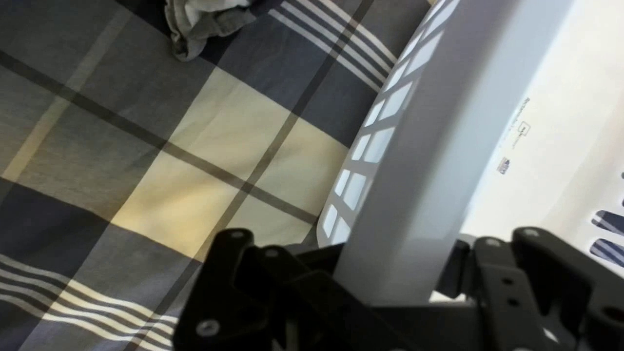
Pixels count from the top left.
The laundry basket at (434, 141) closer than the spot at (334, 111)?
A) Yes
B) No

A

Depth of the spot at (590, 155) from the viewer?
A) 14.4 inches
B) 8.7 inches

A

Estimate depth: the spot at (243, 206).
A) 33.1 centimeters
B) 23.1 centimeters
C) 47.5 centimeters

A

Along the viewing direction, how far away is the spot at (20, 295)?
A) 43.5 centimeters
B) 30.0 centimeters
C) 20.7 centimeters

B

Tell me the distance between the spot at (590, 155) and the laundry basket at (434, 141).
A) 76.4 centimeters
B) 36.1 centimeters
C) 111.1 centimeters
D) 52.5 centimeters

B

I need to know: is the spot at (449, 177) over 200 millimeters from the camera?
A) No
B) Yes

A

